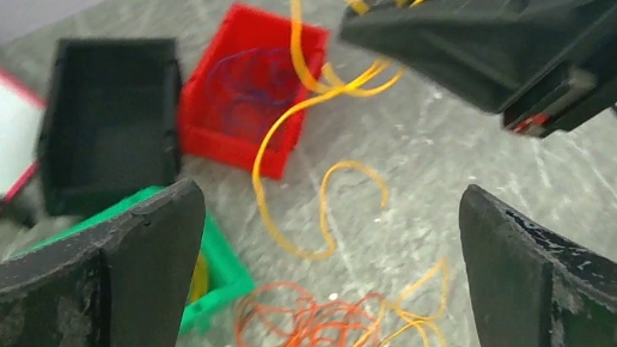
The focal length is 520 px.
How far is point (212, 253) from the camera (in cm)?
47.5
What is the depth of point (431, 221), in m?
0.58
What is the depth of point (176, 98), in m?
0.53
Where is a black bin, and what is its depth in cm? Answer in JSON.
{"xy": [108, 145], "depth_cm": 56.0}
